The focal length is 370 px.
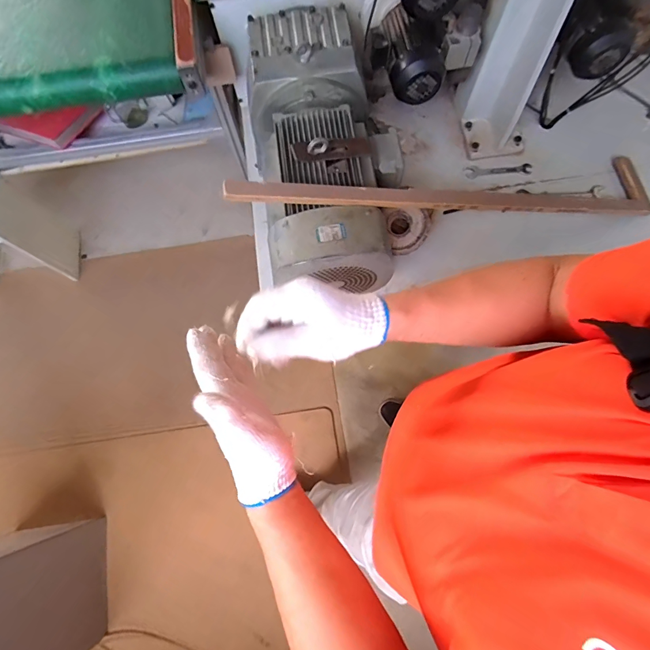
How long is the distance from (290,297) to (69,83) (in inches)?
34.15

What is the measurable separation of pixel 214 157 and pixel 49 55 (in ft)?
2.695

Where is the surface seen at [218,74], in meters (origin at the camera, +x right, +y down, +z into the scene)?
(-0.286, -0.670, 1.003)

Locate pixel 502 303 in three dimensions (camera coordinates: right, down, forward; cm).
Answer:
(18.3, -2.2, 38.6)

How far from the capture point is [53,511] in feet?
4.468

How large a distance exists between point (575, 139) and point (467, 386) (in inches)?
41.73

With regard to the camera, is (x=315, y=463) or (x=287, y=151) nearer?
(x=287, y=151)

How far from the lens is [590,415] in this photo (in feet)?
0.762

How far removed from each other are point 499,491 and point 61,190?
1.897 metres

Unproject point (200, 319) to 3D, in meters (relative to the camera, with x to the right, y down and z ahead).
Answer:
(-0.514, -0.023, 1.542)

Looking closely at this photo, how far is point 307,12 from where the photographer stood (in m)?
0.843

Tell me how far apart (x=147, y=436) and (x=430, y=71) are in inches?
58.49

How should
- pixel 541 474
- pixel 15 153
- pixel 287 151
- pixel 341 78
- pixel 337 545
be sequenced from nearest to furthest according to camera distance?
pixel 541 474
pixel 337 545
pixel 287 151
pixel 341 78
pixel 15 153

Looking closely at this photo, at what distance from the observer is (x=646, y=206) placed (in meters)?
0.988

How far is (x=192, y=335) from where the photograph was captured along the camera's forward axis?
0.387 m

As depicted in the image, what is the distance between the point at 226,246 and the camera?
1.606 metres

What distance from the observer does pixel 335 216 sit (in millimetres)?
692

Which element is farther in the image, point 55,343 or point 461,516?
point 55,343

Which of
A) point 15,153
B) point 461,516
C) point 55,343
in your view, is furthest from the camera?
point 55,343

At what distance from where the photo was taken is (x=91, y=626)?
123.4 centimetres

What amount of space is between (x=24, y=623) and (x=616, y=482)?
61.40 inches

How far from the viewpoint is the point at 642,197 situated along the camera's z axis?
1010 millimetres
